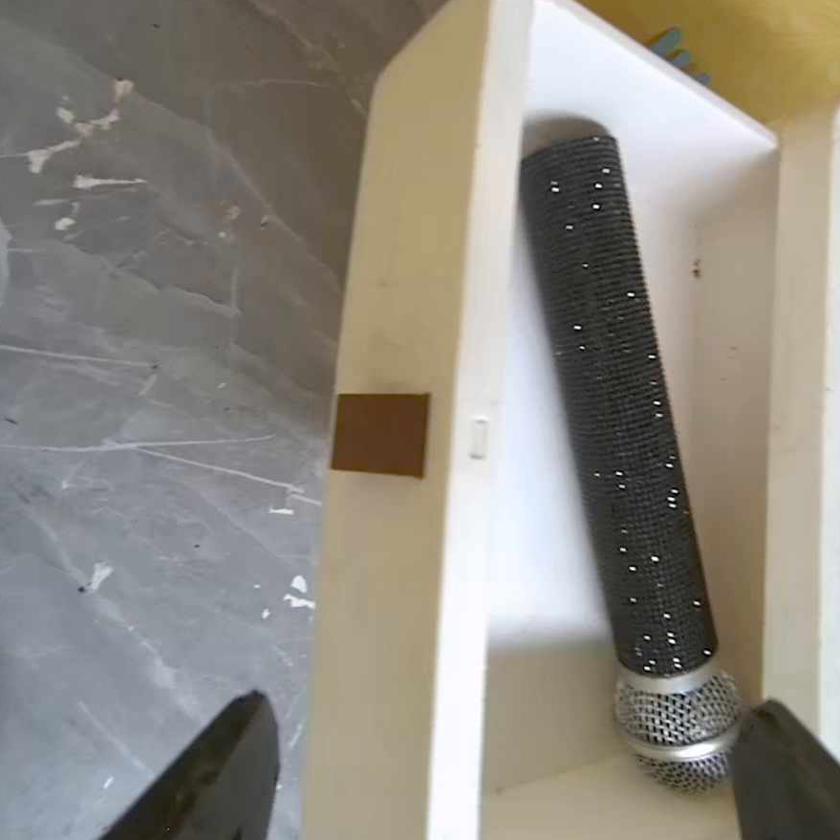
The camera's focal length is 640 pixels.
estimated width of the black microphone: 3.8 cm
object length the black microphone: 22.4 cm
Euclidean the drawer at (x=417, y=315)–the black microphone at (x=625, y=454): 10.0 cm
